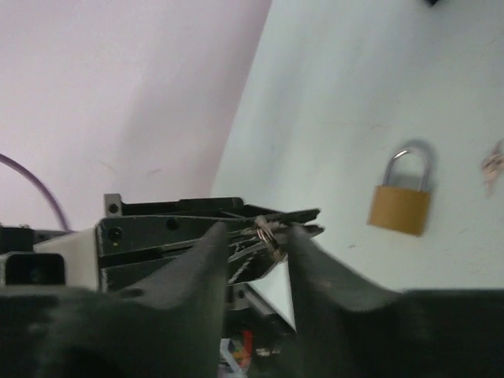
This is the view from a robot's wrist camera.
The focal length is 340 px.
<question>Swinging the camera right or left: which one points it more at the silver shackle?
1: left 2: right</question>
<answer>2</answer>
<question>Compared with the right side of the image, does the left side show more or less of the brass padlock?
1: more 2: less</question>
<answer>2</answer>
<question>In a 1x2 grid whose cells are indexed by increasing x, which cell contains the silver shackle, column 1 or column 0?
1: column 1 2: column 0</question>
<answer>1</answer>
